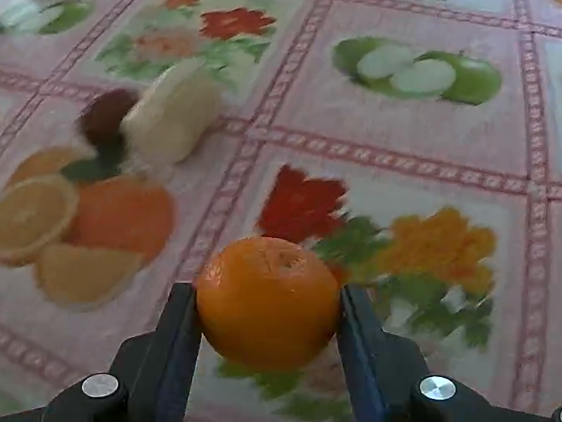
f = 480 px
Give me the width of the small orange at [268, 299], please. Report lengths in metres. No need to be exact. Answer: 0.03
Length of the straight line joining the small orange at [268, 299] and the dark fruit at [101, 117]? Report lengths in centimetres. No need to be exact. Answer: 13
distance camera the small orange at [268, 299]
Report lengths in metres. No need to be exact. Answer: 0.10
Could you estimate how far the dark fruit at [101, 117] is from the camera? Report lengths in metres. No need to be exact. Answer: 0.19
